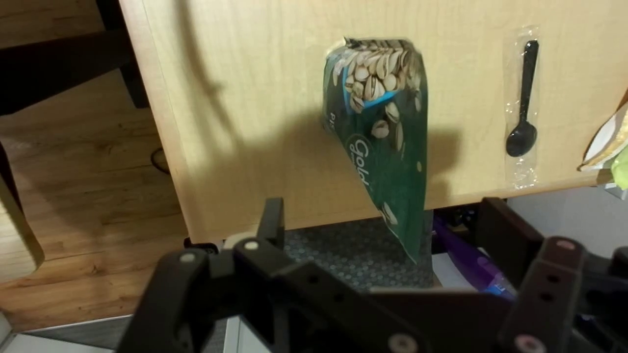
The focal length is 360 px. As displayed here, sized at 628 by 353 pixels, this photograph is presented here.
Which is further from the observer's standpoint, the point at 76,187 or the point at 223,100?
the point at 76,187

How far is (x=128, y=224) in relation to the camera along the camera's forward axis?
51.21 inches

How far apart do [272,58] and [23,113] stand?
109.7 cm

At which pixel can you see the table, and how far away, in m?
(275,73), 0.377 m

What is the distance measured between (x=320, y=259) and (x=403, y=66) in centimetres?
67.6

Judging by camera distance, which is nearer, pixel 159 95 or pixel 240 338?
pixel 159 95

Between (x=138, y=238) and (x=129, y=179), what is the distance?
0.792 ft

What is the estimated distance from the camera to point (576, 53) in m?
0.40

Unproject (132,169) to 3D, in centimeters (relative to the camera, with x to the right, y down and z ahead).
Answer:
(-61.6, -2.7, 120.8)

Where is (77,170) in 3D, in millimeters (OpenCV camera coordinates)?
(-787, -21, 1185)

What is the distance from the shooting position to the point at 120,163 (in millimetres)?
1194

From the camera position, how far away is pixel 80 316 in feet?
4.77

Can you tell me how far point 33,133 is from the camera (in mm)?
1113

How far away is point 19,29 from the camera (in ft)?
3.24

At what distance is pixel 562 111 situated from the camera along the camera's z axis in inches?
17.03

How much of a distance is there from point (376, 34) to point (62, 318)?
168.1 centimetres

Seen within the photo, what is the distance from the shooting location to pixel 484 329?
0.08 metres
